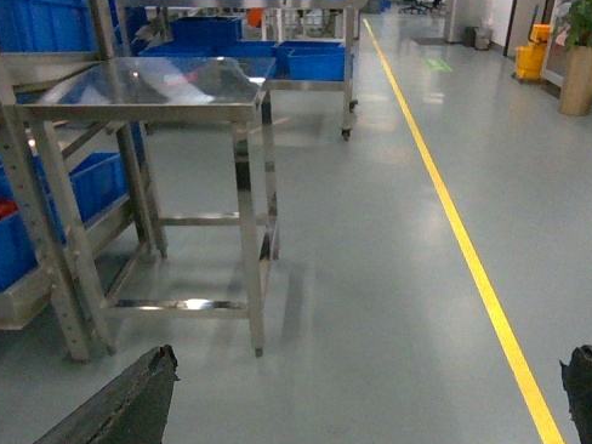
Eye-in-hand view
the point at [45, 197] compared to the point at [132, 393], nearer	the point at [132, 393]
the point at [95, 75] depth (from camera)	1.44 metres
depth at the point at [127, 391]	0.08 metres
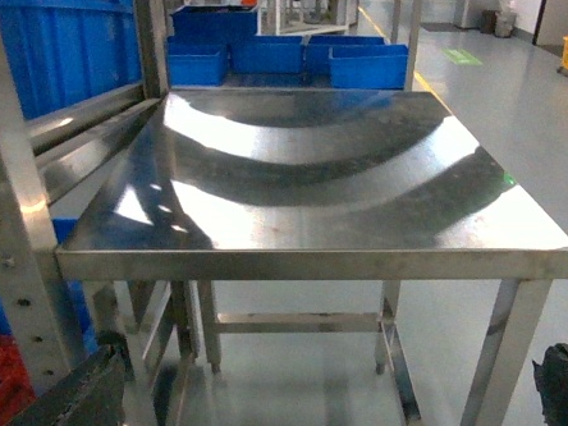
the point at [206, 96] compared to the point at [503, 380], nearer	the point at [503, 380]
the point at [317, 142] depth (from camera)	0.82 metres
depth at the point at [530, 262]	0.53 metres
